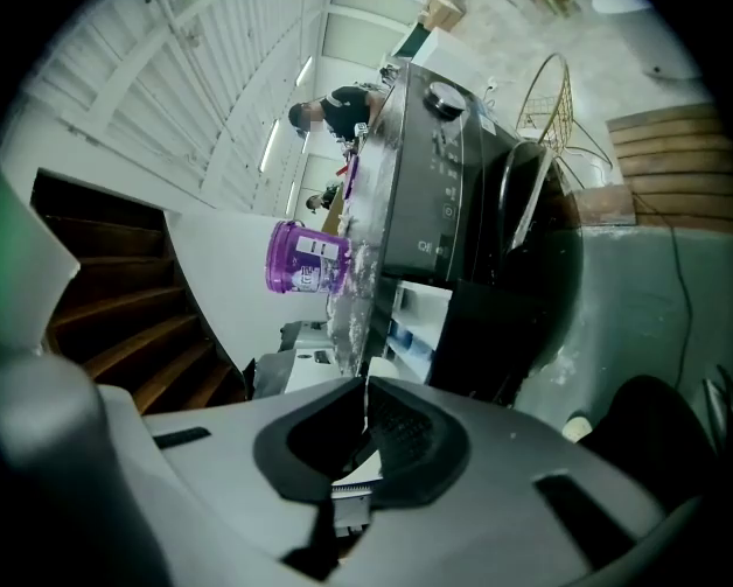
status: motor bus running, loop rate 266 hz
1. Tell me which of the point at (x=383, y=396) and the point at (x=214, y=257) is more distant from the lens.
the point at (x=214, y=257)
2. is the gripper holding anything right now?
it doesn't look like it's gripping anything, the dark jaws seem to be empty.
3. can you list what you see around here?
there's a purple bucket, a washing machine with a dial, a wooden staircase, a gold wire basket or chair, a stack of wooden slats, a couple of people and some ceiling lights.
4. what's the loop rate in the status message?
the loop rate is 266 hz.
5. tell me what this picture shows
it's a sideways fisheye view from a gripper in a white-walled room, with a purple bucket on top of a dark washing machine, dark wooden stairs to the left and people in the background.
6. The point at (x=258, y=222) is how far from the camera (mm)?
roughly 1392mm
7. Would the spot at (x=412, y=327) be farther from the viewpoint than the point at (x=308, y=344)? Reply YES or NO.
NO
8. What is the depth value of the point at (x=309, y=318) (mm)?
roughly 1609mm
